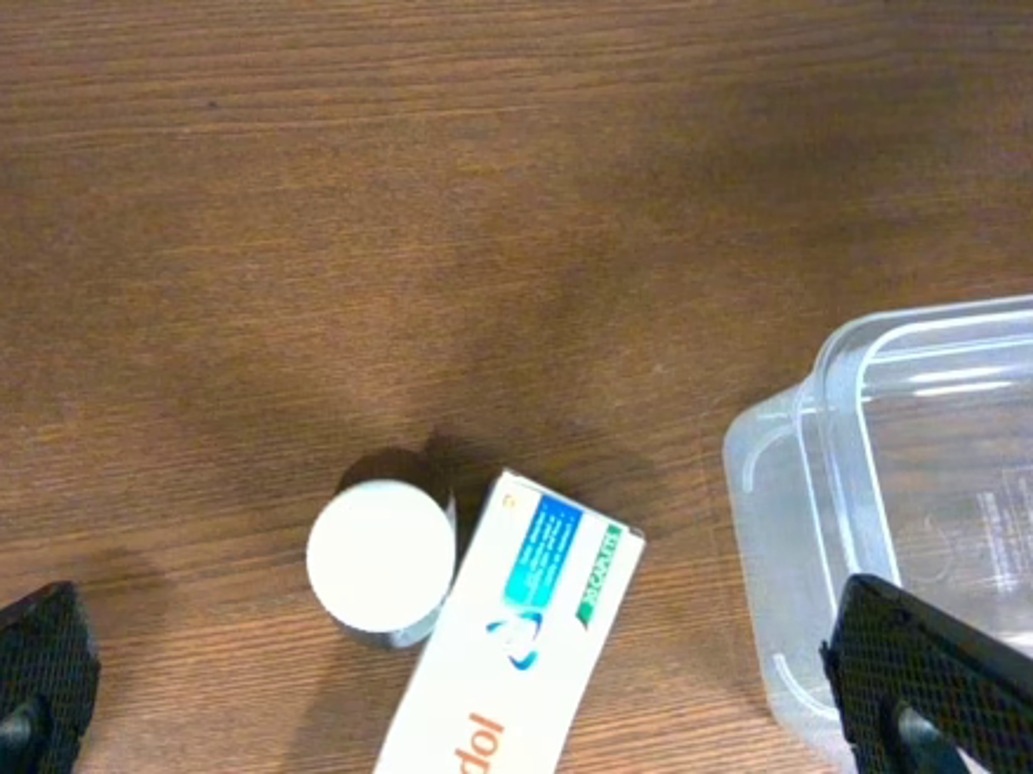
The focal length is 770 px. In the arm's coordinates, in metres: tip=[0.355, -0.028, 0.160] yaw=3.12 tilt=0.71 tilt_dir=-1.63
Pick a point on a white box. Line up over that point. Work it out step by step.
White box: at (484, 713)
Spot straight below the gripper: (452, 594)
Offset right in the picture ≈ 0.011 m
Offset up in the picture ≈ -0.037 m
Picture right, in the arm's axes = (cos(yaw), sin(yaw)) = (cos(3.12), sin(3.12)) = (-1.000, 0.022)
Picture up, in the arm's axes = (-sin(yaw), cos(yaw)) = (-0.022, -1.000)
Move = offset right · picture right + offset up · picture up = 0.011 · (-1.000, 0.022) + (-0.037) · (-0.022, -1.000) = (-0.010, 0.037) m
Goal = tip + move = (0.355, -0.028) + (-0.010, 0.037) = (0.345, 0.009) m
Length of the move = √((-0.010)² + 0.037²) = 0.038 m
Lined up to begin with (within 0.02 m)? 0.038 ≥ 0.02, so no
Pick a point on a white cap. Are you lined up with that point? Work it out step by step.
White cap: at (380, 553)
Spot straight below the gripper: (452, 594)
Offset right in the picture ≈ -0.015 m
Offset up in the picture ≈ 0.008 m
Picture right, in the arm's axes = (cos(yaw), sin(yaw)) = (cos(3.12), sin(3.12)) = (-1.000, 0.022)
Picture up, in the arm's axes = (-sin(yaw), cos(yaw)) = (-0.022, -1.000)
Move = offset right · picture right + offset up · picture up = -0.015 · (-1.000, 0.022) + 0.008 · (-0.022, -1.000) = (0.015, -0.008) m
Goal = tip + move = (0.355, -0.028) + (0.015, -0.008) = (0.370, -0.036) m
Length of the move = √(0.015² + (-0.008)²) = 0.017 m
Lined up (within 0.02 m)? 0.017 < 0.02, so yes
